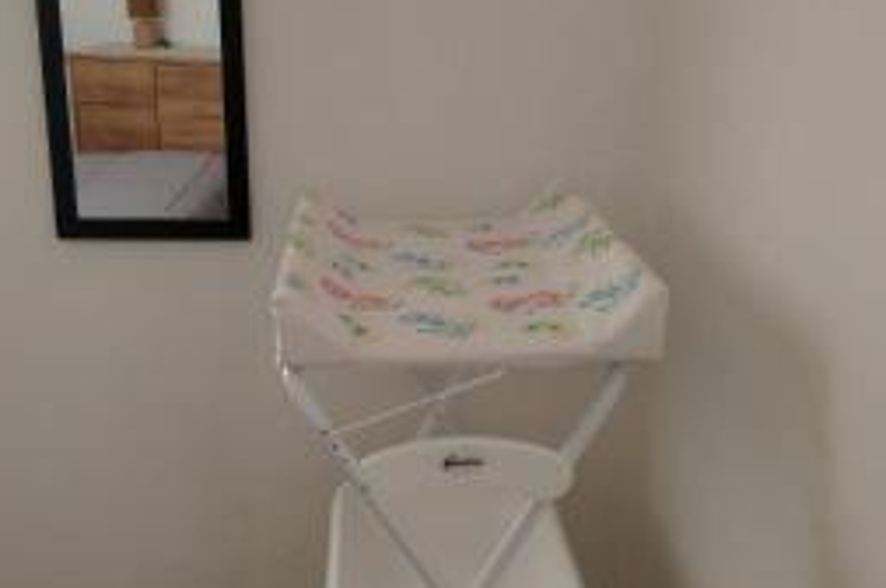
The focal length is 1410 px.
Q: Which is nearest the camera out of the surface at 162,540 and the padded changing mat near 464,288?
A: the padded changing mat near 464,288
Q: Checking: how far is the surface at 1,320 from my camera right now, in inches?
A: 96.7 inches
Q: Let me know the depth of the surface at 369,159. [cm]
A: 235.1 centimetres
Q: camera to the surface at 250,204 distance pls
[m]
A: 2.370 metres
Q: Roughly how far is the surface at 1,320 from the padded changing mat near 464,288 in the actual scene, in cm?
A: 92.1 centimetres
